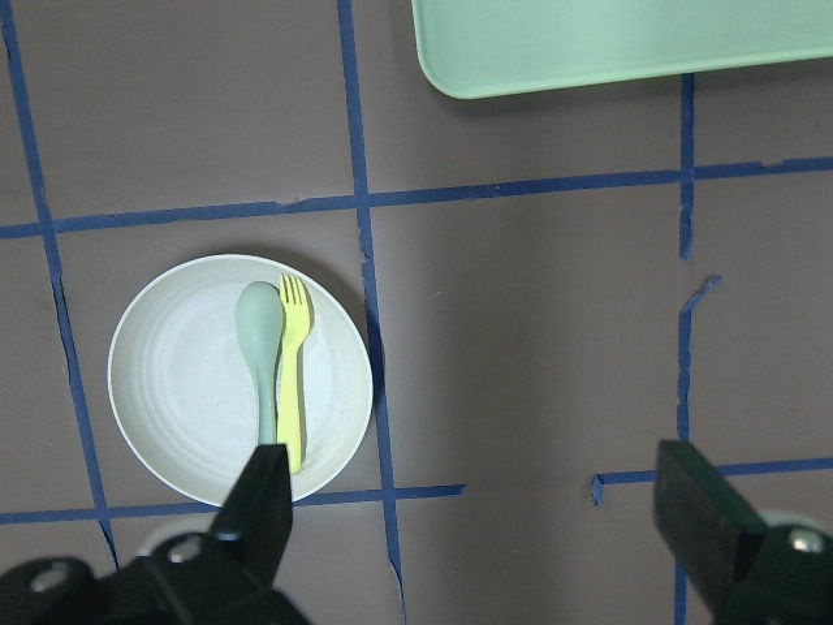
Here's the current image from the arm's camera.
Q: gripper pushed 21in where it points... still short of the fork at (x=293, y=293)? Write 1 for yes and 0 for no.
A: 0
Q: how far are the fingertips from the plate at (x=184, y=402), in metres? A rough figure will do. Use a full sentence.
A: Measured from the fingertips, the plate at (x=184, y=402) is 0.39m away.
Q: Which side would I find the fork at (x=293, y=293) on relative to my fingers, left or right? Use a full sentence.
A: To center on the fork at (x=293, y=293), the arm must translate left.
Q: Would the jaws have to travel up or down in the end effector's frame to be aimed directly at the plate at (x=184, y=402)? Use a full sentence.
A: In gripper coordinates, the vertical direction toward the plate at (x=184, y=402) is down.
